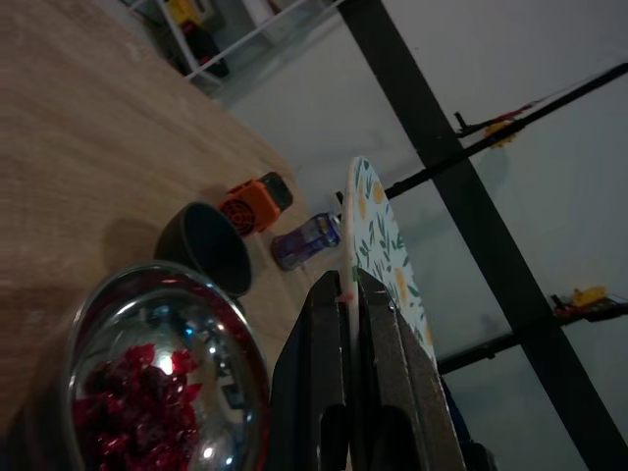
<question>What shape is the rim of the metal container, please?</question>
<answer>Round</answer>
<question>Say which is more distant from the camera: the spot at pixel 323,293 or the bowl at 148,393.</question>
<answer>the bowl at 148,393</answer>
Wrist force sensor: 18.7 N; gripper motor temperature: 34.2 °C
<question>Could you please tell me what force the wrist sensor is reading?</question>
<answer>18.7 N</answer>
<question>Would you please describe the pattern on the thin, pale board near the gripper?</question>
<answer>Green leaves and orange-yellow shapes</answer>
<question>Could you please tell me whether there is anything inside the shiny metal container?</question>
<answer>Yes, there is.</answer>
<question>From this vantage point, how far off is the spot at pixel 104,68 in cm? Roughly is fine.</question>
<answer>44 centimeters</answer>
